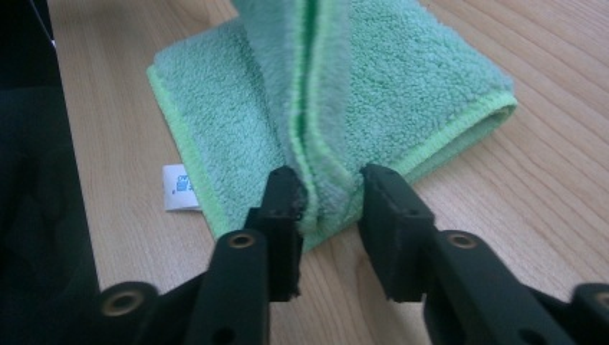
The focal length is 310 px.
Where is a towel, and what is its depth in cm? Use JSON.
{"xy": [323, 86], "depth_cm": 10.0}
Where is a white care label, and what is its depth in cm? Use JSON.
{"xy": [180, 197], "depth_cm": 14.1}
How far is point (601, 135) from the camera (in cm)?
11.9
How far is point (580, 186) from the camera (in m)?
0.11
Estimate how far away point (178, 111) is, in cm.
15.3
